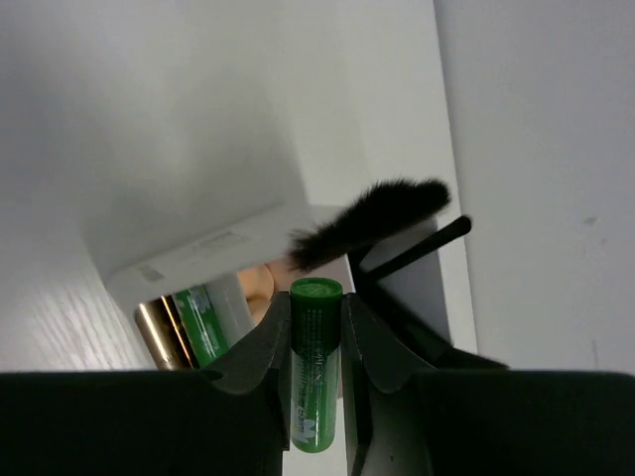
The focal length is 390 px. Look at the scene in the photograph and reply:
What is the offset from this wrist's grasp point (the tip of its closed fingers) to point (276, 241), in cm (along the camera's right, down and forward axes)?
(-2.4, -2.2, 7.1)

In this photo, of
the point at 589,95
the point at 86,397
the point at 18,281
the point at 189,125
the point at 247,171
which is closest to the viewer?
the point at 86,397

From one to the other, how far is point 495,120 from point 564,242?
5.60 inches

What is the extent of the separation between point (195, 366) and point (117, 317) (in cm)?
5.8

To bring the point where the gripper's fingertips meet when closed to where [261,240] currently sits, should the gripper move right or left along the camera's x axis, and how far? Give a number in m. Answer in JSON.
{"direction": "left", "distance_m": 0.034}

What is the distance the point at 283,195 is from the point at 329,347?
194 mm

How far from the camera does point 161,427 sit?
0.031 m

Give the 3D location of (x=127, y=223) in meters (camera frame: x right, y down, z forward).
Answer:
(-0.120, -0.012, 0.236)

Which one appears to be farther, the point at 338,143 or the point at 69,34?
the point at 338,143

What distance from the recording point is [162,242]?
0.823 ft

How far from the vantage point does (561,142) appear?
1.179 ft

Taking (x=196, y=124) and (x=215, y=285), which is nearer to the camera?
(x=215, y=285)

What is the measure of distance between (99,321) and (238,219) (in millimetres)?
110

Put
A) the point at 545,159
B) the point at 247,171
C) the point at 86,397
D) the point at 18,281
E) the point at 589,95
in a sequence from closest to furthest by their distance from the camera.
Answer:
1. the point at 86,397
2. the point at 18,281
3. the point at 247,171
4. the point at 589,95
5. the point at 545,159

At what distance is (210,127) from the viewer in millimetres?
262

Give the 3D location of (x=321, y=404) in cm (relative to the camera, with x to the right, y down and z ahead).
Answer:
(-0.1, 5.4, 13.1)

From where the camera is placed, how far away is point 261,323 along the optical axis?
0.354 feet

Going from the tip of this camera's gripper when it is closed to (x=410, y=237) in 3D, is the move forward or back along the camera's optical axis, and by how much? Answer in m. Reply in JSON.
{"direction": "forward", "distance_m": 0.063}

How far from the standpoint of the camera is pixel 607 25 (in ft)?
0.995

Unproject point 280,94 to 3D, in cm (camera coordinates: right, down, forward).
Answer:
(-3.3, -11.1, 29.2)

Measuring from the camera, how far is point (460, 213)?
0.470 m

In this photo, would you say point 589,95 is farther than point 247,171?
Yes

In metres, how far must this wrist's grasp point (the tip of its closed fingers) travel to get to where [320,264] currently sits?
0.018

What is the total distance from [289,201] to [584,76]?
271 millimetres

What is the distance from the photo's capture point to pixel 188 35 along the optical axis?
0.805 ft

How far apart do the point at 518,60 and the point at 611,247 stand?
19.5cm

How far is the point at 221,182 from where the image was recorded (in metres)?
0.272
